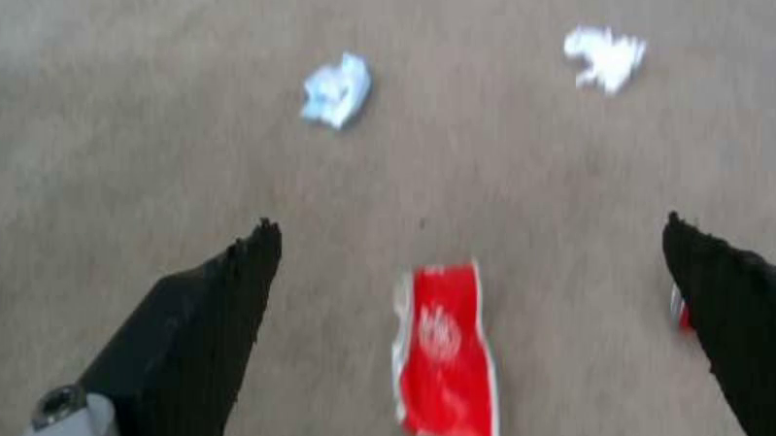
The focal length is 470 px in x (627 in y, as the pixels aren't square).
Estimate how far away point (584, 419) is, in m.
0.422
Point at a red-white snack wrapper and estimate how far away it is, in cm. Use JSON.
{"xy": [441, 355], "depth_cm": 42.6}
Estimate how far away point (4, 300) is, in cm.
55.0
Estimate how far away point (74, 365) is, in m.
0.495
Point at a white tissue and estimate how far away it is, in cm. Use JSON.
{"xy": [612, 59], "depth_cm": 66.9}
